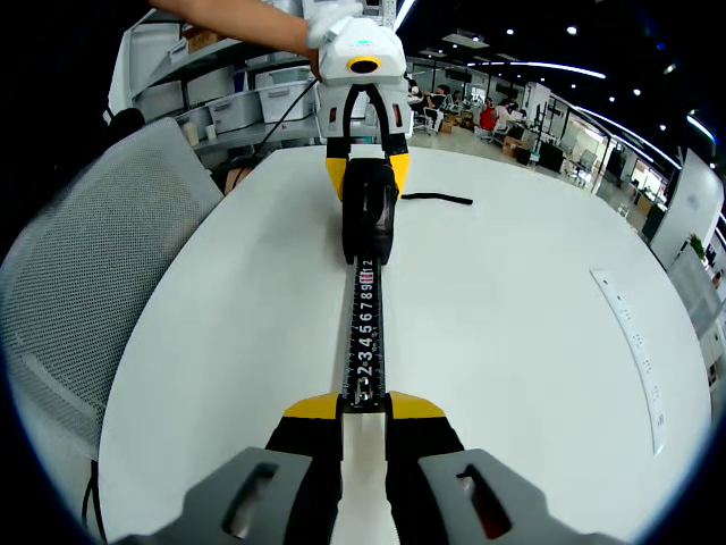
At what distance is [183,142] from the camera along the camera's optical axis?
251 mm

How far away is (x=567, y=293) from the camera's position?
208mm

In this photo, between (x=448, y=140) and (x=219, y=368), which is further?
(x=448, y=140)

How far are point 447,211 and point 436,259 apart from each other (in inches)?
4.22

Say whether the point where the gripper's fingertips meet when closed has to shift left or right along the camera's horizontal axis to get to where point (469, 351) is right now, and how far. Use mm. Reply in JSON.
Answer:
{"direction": "right", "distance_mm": 73}

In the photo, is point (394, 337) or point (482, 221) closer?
point (394, 337)

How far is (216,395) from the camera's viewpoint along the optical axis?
13.2cm

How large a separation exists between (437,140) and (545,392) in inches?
166.24

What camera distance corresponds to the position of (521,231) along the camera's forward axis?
0.944 feet

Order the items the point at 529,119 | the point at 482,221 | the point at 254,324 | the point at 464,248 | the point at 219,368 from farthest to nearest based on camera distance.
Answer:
the point at 529,119 > the point at 482,221 > the point at 464,248 > the point at 254,324 > the point at 219,368

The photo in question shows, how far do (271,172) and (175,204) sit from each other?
0.666ft

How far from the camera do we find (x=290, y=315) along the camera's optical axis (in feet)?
0.605

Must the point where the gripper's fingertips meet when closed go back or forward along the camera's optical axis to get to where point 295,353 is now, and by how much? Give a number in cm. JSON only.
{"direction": "forward", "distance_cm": 3.6}

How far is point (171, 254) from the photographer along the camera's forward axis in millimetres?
251

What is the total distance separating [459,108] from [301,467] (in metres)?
6.097

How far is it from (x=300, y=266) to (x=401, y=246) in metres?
0.104

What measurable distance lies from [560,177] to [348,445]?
523.0 cm

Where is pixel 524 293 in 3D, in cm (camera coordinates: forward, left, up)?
(20.7, -16.0, -1.3)

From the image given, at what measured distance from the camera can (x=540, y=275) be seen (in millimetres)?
226

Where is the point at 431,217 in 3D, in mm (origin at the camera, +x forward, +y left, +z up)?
(291, -82, 81)

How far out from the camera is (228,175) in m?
0.869

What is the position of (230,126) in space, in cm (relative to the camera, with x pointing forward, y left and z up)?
(102.9, 80.3, 91.0)

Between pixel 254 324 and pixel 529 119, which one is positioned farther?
pixel 529 119

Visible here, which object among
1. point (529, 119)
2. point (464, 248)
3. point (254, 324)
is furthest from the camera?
point (529, 119)

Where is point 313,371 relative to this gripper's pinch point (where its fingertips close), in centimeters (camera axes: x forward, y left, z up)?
(2.8, 4.1, 0.0)

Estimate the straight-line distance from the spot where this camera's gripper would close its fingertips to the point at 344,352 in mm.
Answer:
45

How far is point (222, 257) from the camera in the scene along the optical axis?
0.230 metres
